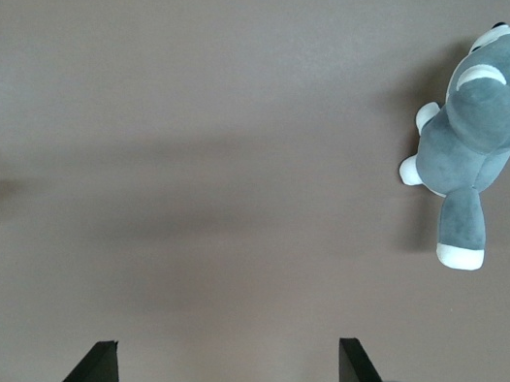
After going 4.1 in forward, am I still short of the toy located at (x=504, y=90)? Yes
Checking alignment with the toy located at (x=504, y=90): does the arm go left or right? From what I can see, right.
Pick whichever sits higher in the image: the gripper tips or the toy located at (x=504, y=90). In the image, the toy located at (x=504, y=90) appears higher than the gripper tips.
